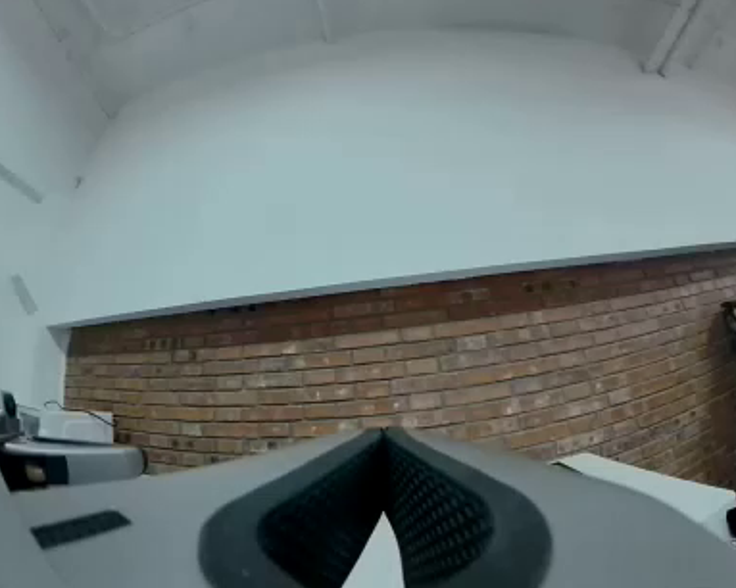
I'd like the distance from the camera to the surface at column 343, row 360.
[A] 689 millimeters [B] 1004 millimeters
B
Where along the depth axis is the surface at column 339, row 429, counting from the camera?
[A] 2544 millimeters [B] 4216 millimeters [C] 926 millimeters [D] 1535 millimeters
C
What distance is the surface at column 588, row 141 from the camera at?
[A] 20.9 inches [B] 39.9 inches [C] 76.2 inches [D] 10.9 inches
B
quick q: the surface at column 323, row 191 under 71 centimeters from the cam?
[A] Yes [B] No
B
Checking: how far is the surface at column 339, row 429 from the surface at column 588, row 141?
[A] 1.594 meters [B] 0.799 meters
A
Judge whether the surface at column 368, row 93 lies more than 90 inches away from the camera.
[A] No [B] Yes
A
